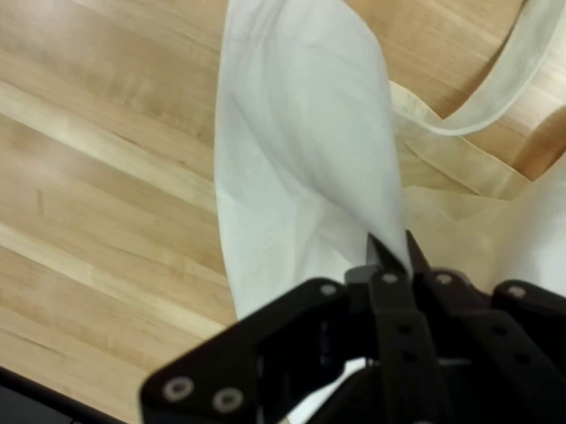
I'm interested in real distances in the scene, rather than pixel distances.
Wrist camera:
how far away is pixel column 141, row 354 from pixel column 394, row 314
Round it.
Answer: About 41 cm
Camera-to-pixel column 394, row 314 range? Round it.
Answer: About 10 cm
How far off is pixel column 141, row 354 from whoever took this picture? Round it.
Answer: About 45 cm
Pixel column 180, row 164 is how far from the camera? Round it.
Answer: About 34 cm
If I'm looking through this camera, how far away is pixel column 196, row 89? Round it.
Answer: About 31 cm
